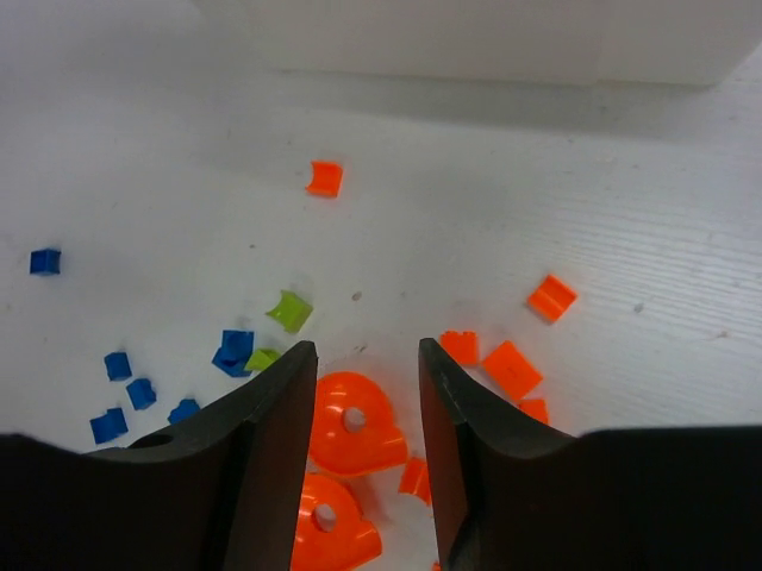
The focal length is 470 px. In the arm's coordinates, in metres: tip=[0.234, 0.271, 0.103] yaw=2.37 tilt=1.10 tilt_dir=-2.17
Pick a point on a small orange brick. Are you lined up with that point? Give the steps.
Small orange brick: pixel (506, 365)
Going straight down, the gripper lands at: (427, 360)
Gap right in the image ≈ 0.037 m
Gap up in the image ≈ -0.004 m
Image right, in the arm's axes = (cos(yaw), sin(yaw)) = (cos(2.37), sin(2.37)) = (-0.717, 0.697)
Image up, in the arm's axes = (-sin(yaw), cos(yaw)) = (-0.697, -0.717)
Move = gap right * image right + gap up * image up = 0.037 * (-0.717, 0.697) + (-0.004) * (-0.697, -0.717) = (-0.024, 0.029) m
Goal = tip + move = (0.234, 0.271) + (-0.024, 0.029) = (0.210, 0.300) m
Distance to move = sqrt((-0.024)^2 + 0.029^2) = 0.038 m
Lined up (within 0.02 m)? 0.038 >= 0.02, so no
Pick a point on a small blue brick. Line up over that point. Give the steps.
Small blue brick: pixel (141, 393)
Going straight down, the gripper lands at: (427, 360)
Gap right in the image ≈ -0.167 m
Gap up in the image ≈ -0.016 m
Image right, in the arm's axes = (cos(yaw), sin(yaw)) = (cos(2.37), sin(2.37)) = (-0.717, 0.697)
Image up, in the arm's axes = (-sin(yaw), cos(yaw)) = (-0.697, -0.717)
Move = gap right * image right + gap up * image up = -0.167 * (-0.717, 0.697) + (-0.016) * (-0.697, -0.717) = (0.131, -0.105) m
Goal = tip + move = (0.234, 0.271) + (0.131, -0.105) = (0.365, 0.166) m
Distance to move = sqrt(0.131^2 + (-0.105)^2) = 0.168 m
Lined up before the move (within 0.02 m)? 0.168 >= 0.02, so no
